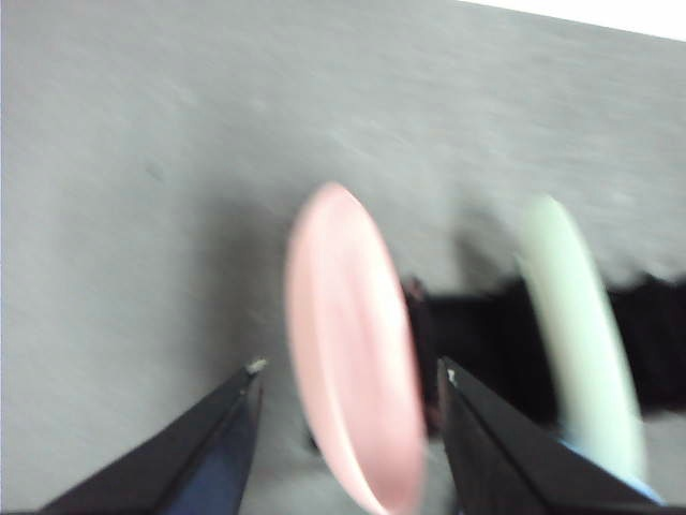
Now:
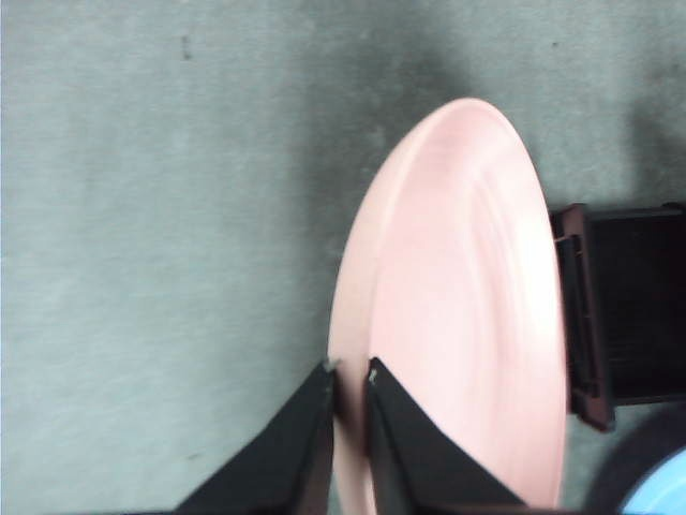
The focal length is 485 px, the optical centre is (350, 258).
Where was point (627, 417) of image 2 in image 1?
hidden
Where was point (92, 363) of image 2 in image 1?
[39, 399]
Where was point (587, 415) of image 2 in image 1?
[435, 415]
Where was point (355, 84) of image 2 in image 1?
[275, 202]
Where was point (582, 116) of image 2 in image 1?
[423, 235]
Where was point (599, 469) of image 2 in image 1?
[452, 480]
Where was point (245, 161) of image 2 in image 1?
[191, 246]
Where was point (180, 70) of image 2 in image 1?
[146, 181]
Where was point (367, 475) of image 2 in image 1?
moved
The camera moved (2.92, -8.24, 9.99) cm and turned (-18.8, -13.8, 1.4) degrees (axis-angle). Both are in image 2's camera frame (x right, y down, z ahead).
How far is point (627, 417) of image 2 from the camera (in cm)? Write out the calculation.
In image 1: hidden, so can't triangulate
Depth by eye: about 29.3 cm
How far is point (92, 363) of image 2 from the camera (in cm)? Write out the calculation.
In image 1: (39, 399)
Lens distortion: small
Corrected for the turn = (39, 399) rotated by (18.8, 13.8, -1.4) degrees = (194, 234)
Shift in y = 234 - 363 = -129 px
Pixels from centre = 234 - 258 = -24 px
Depth = (focal length * move down - pixels from centre * move ahead) / shift = (485 * (-8.24) - (-24) * 9.99) / (-129) = (-3996.4 - (-239.76)) / (-129) = -3756.64 / (-129) = 29.1 cm
